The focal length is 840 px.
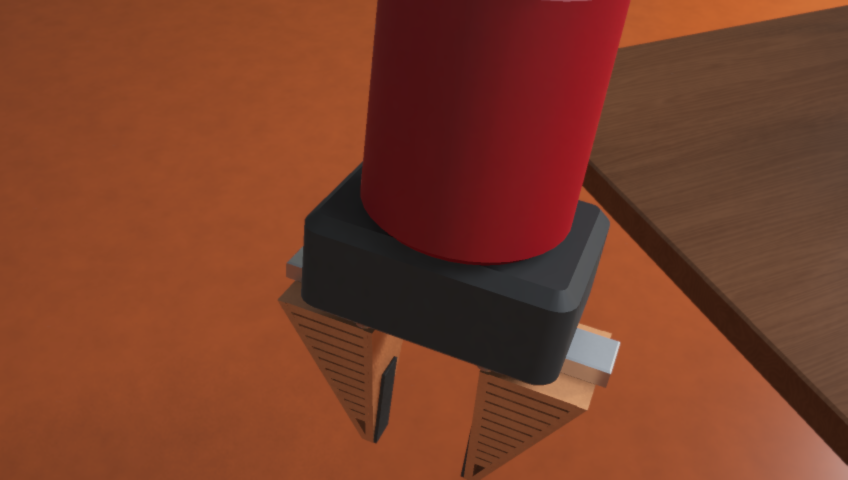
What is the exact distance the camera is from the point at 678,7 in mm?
2630

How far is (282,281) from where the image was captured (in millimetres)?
1614

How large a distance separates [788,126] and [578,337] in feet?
1.84

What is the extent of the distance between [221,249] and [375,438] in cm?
147.2

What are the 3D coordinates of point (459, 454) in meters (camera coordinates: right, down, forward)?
(0.056, 0.339, 1.321)

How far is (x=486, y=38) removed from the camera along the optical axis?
0.529 feet

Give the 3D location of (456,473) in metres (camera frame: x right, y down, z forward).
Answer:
(0.050, 0.362, 1.294)

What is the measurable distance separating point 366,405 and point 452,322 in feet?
0.20

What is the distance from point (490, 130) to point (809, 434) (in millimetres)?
1392

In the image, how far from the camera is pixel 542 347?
196mm

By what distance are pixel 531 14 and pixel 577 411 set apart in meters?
0.10

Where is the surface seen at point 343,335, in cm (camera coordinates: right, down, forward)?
(-2.2, 2.6, 23.1)

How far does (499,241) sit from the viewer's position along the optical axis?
188 mm

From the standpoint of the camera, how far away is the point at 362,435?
0.867 feet

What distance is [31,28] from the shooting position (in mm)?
2392

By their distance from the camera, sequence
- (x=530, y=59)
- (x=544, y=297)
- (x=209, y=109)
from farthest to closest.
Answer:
(x=209, y=109) → (x=544, y=297) → (x=530, y=59)

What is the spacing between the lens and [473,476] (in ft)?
0.83

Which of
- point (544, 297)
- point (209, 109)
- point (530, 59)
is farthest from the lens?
point (209, 109)

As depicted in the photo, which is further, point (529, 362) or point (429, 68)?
point (529, 362)

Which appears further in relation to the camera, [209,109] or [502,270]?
[209,109]

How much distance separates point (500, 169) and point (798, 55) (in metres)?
0.73

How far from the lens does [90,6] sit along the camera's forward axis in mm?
2513

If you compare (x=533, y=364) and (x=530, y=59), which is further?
(x=533, y=364)
